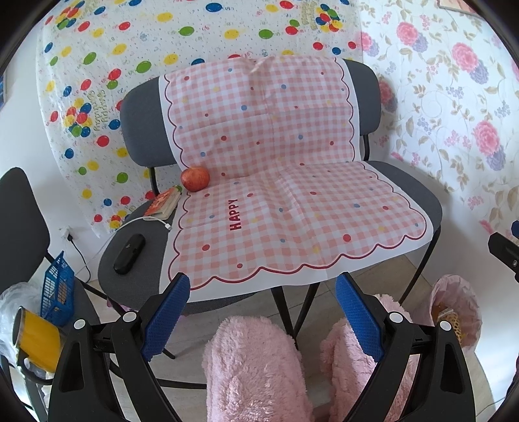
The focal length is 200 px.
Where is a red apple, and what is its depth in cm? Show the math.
Pixel: (196, 178)
Edges: (181, 183), (209, 174)
Span in the image = sqrt((209 - 181)**2 + (183 - 174)**2) = 29 px
Real span ~ 8.1 cm
Depth = focal length * real span / span in the image = 200 * 8.1 / 29 = 55.9 cm
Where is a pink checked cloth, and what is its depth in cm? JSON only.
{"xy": [292, 208], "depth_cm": 41.0}
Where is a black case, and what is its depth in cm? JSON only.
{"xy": [129, 249], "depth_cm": 33.9}
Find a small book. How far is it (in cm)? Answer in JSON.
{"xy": [164, 203], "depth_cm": 45.3}
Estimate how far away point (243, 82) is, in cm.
42.5
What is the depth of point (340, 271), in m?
0.320
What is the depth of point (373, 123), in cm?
53.9
